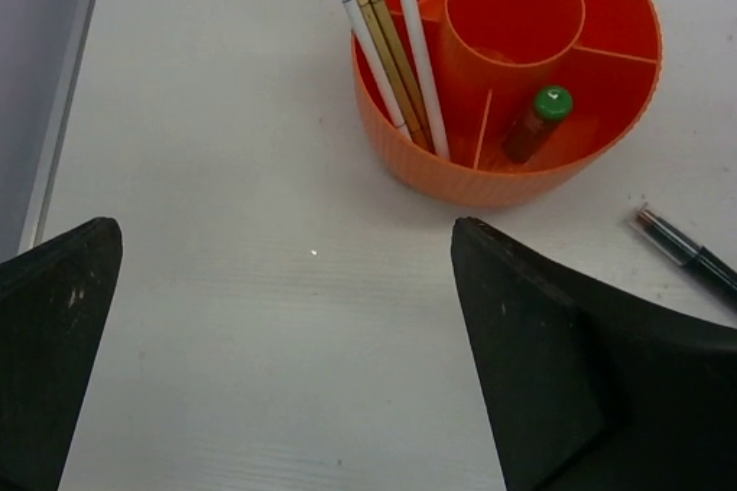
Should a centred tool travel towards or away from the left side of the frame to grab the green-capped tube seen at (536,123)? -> away from
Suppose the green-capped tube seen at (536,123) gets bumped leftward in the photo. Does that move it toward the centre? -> yes
